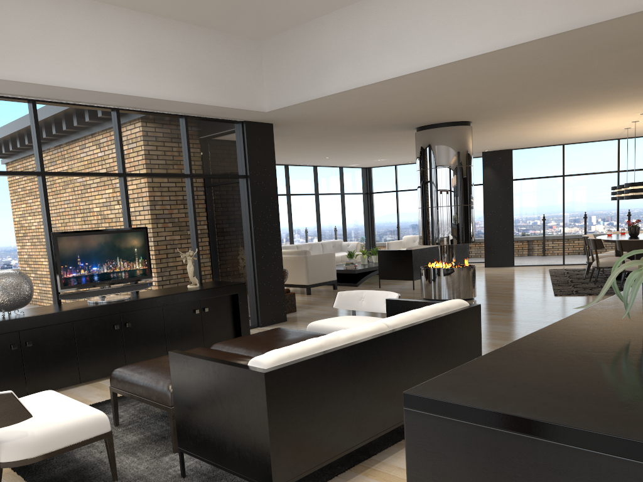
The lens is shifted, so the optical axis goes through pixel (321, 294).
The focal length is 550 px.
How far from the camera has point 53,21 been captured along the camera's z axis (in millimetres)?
4908

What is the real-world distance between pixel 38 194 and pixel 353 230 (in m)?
10.3

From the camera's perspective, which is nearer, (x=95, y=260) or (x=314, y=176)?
(x=95, y=260)

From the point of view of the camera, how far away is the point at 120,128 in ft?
19.7

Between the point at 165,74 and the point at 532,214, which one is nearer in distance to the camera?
the point at 165,74

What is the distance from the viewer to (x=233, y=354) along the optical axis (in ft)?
13.3

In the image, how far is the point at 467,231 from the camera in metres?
8.55

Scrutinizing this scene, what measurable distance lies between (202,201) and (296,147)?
12.5 ft

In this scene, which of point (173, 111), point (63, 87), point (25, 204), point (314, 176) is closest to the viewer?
point (63, 87)

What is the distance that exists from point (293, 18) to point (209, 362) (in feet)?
15.3

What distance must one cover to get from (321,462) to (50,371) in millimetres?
3274

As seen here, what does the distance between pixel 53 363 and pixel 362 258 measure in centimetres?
815

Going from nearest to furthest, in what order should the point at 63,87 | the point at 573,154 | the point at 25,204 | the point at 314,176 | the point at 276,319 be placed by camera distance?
the point at 63,87 → the point at 25,204 → the point at 276,319 → the point at 573,154 → the point at 314,176

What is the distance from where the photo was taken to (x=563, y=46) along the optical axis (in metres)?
4.70

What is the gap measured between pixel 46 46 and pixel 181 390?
3672 millimetres

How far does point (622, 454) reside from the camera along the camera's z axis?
0.83 meters

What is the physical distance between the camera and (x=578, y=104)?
24.7 ft

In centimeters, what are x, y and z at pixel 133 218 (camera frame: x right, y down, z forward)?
(-212, -86, 624)

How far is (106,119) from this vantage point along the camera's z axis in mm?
5957

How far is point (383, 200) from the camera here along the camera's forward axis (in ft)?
50.4

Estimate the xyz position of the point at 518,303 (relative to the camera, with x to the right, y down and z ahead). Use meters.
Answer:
(2.90, 0.14, 8.18)

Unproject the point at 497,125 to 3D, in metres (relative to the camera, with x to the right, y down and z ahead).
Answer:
(2.86, -2.74, 9.02)

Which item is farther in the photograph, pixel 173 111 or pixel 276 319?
pixel 276 319
